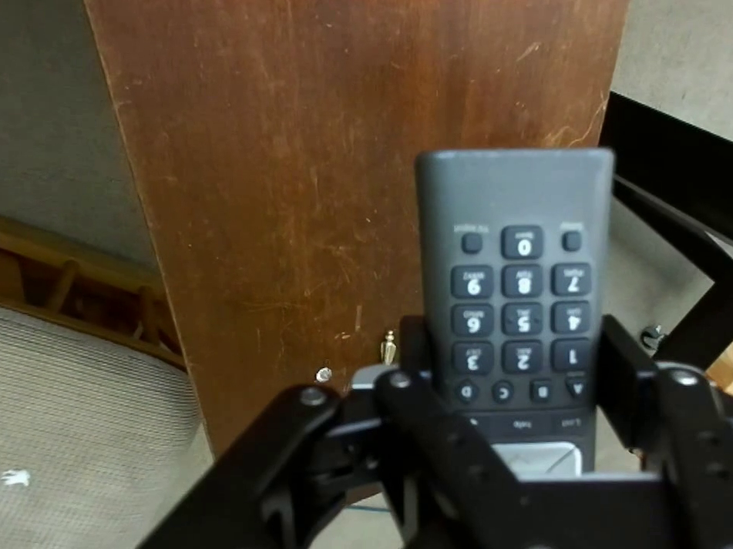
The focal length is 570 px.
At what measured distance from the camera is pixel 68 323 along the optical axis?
27.26 inches

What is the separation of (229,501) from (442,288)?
75 millimetres

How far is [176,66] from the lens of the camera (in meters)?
0.343

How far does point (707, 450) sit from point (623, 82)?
1314 millimetres

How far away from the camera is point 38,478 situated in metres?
0.687

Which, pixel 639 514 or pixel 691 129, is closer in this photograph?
pixel 639 514

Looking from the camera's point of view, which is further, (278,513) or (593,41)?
(593,41)

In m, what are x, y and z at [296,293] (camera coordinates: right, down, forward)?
(-0.056, 0.016, 0.464)

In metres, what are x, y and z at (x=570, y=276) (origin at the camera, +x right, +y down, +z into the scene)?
(0.052, 0.001, 0.139)

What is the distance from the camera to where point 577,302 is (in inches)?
5.53

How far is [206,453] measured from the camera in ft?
2.534

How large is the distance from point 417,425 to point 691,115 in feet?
4.983

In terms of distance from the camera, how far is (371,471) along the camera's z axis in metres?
0.119

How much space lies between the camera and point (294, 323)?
0.479 meters

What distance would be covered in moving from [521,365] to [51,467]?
0.705m

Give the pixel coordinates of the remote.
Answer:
(515, 298)

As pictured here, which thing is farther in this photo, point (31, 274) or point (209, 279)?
point (31, 274)

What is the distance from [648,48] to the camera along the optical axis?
3.863ft
